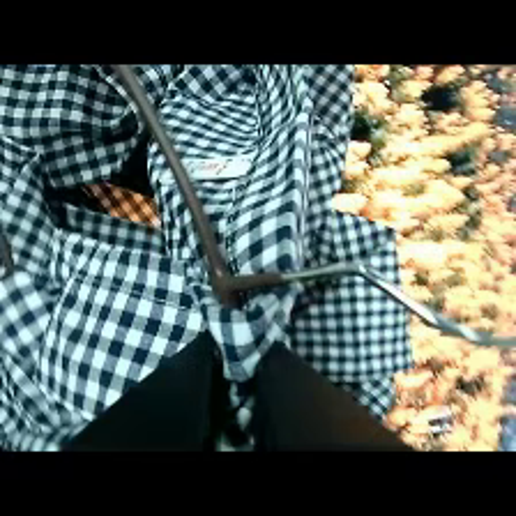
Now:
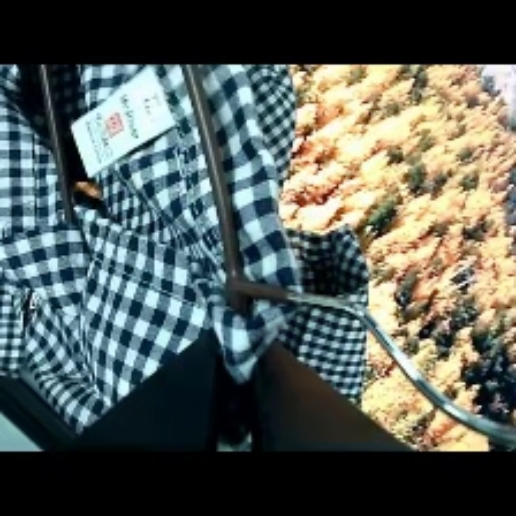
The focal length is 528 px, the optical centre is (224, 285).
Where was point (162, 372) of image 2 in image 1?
on the gripper
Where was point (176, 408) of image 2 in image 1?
on the gripper
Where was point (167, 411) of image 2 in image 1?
on the gripper
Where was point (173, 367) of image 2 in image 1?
on the gripper
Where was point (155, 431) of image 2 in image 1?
on the gripper
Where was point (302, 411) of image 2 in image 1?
on the gripper
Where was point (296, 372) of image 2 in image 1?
on the gripper
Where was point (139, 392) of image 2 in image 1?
on the gripper
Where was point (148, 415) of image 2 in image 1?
on the gripper
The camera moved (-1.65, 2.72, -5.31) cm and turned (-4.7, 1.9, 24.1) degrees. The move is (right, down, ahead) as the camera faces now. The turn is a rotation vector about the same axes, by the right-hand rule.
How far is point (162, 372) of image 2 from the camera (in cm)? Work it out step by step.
Match in image 1: it moves with the camera, so can't triangulate
Estimated depth ≈ 11.7 cm
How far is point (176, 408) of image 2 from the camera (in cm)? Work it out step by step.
Match in image 1: it moves with the camera, so can't triangulate
Estimated depth ≈ 11.3 cm
